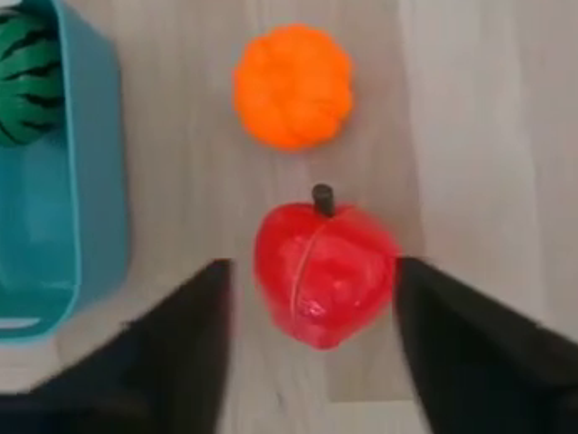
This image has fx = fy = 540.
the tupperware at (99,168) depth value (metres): 0.237
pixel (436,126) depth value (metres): 0.236
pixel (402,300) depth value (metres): 0.102
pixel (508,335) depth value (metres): 0.073
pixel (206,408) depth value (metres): 0.081
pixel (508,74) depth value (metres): 0.230
